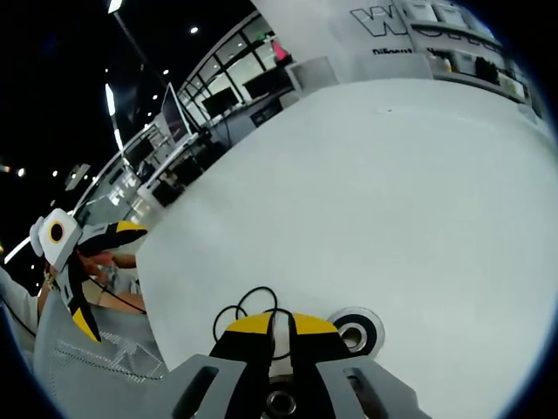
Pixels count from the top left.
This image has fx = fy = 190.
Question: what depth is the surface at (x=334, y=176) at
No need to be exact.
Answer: Looks like 229 millimeters.

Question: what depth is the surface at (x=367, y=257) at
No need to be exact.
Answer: Looks like 138 millimeters.

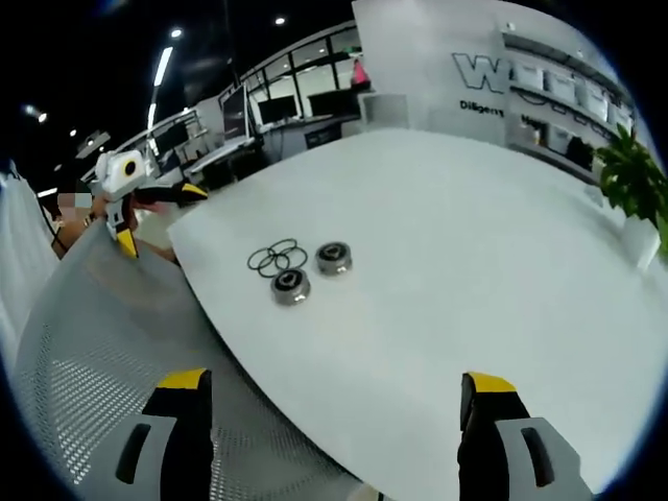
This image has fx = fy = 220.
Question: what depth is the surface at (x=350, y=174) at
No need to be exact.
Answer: Looks like 492 millimeters.

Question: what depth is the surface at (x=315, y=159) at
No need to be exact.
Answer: Looks like 658 millimeters.

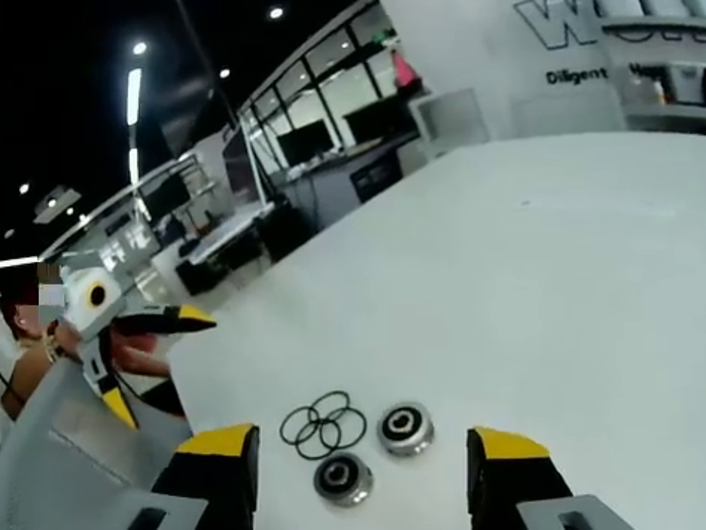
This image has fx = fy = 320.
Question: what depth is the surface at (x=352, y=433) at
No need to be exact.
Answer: Looks like 239 millimeters.

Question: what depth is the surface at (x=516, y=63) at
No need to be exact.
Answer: Looks like 1738 millimeters.

